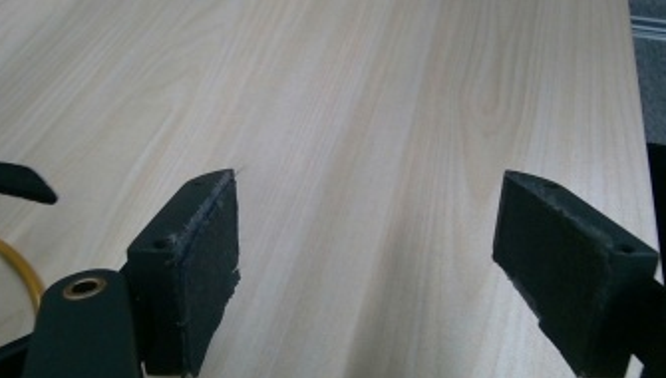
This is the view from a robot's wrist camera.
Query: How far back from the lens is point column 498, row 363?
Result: It's roughly 15.1 centimeters from the lens.
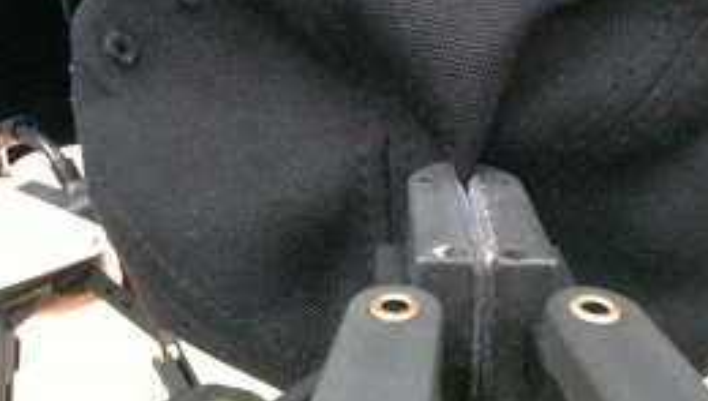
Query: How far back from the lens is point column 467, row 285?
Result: It's roughly 7.9 centimeters from the lens.
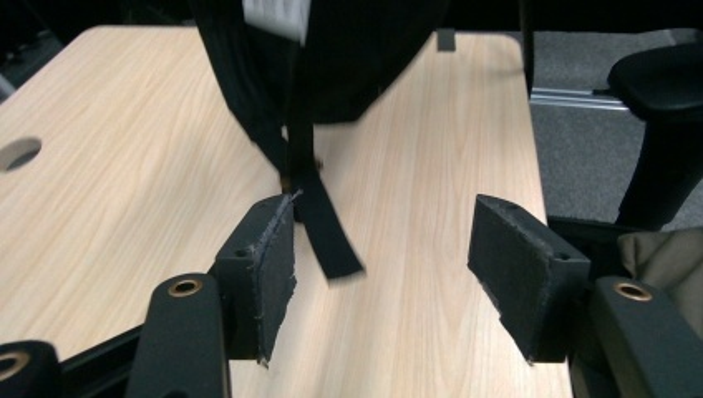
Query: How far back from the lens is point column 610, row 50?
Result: It's roughly 148.9 centimeters from the lens.
